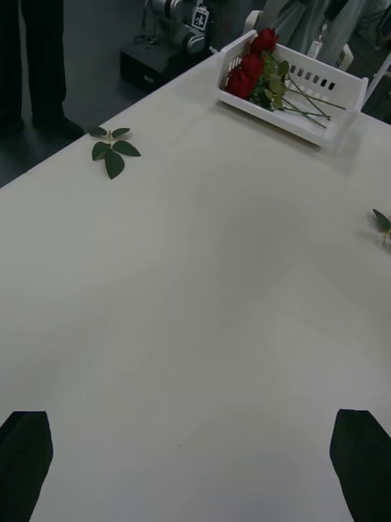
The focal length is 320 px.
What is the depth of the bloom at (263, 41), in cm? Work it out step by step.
Real span ~ 5.8 cm
Opposite edges: (256, 38), (275, 46)
Apparent span = sqrt((275 - 256)**2 + (46 - 38)**2) = 21 px
Distance = focal length * real span / apparent span = 320 * 5.8 / 21 = 88.4 cm
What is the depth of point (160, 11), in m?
1.956
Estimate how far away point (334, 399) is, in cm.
42.8
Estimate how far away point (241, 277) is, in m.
0.519
